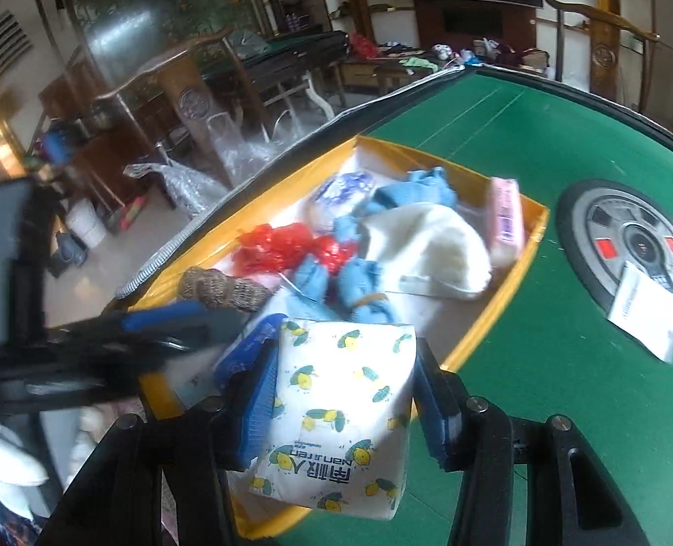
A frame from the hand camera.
Input: I'd like the distance from the camera to the pink packet seen at (507, 218).
Output: about 184 mm
Input: If you stretched a string from the pink packet seen at (507, 218) straight to the cream knitted hat seen at (430, 243), how long would it be?
Output: about 59 mm
Input: what depth is point (174, 285) at
Output: about 256 mm
Input: Give me the depth of the green felt desk seen at (512, 144).
Output: about 328 mm
Input: Give me the depth of the lemon-printed tissue pack seen at (339, 410).
Output: about 92 mm
Input: Let me know the depth of the shallow yellow-rimmed tray seen at (534, 233).
Output: about 187 mm
Input: between the cream knitted hat seen at (430, 243) and the crumpled red plastic bag seen at (285, 245) which is further from camera
Output: the crumpled red plastic bag
